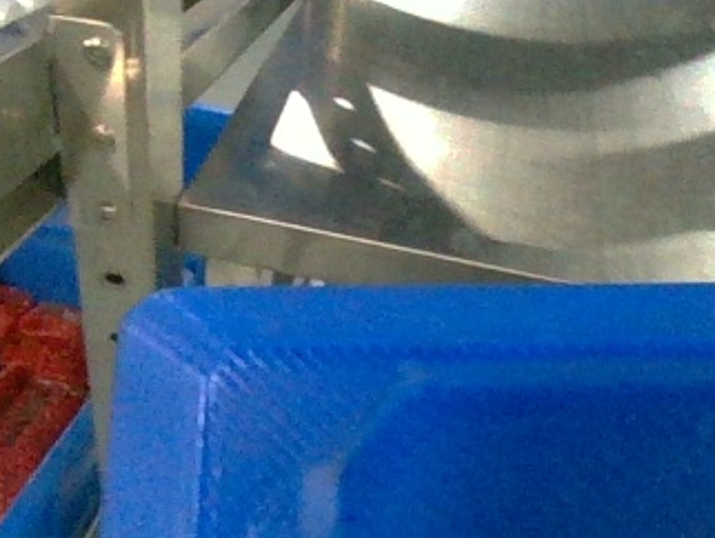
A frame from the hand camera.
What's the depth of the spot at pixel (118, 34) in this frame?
approx. 43 cm

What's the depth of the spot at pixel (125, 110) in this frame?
approx. 45 cm

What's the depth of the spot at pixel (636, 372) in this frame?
approx. 7 cm

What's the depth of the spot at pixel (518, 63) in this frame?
approx. 76 cm

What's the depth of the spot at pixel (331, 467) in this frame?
approx. 7 cm

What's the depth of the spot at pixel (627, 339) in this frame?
approx. 7 cm

